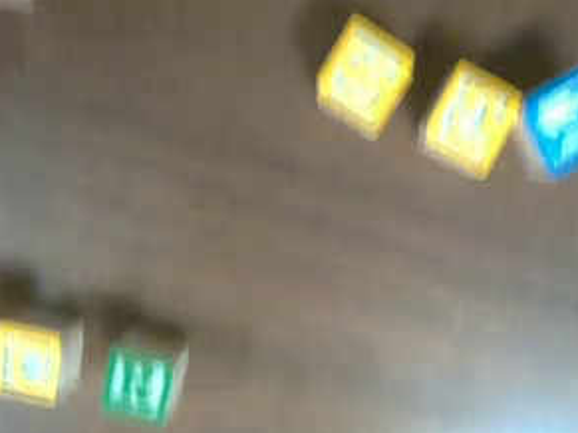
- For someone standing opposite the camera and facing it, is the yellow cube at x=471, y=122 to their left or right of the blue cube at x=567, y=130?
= right
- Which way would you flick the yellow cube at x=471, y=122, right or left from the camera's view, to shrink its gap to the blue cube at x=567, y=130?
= right
